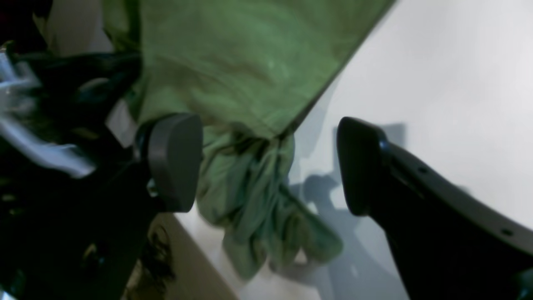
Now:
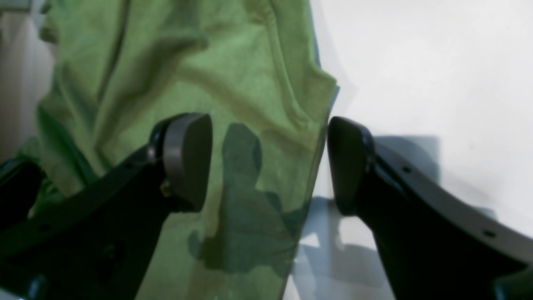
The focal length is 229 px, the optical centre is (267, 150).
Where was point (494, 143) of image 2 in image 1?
out of view
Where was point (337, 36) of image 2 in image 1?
out of view
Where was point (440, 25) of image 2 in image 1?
out of view
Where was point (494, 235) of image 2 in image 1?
on the gripper
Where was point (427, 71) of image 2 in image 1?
out of view
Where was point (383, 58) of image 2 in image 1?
out of view
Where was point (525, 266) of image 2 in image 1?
on the gripper
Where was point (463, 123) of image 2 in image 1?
out of view
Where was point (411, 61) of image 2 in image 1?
out of view
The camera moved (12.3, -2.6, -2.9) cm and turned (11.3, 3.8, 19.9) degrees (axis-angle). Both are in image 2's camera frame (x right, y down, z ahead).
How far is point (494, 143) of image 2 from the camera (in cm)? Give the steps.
Match in image 1: out of view, so can't triangulate
Depth by eye ≈ 8.9 cm
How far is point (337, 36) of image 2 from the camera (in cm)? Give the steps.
Match in image 1: out of view, so can't triangulate
Depth by eye ≈ 11.0 cm
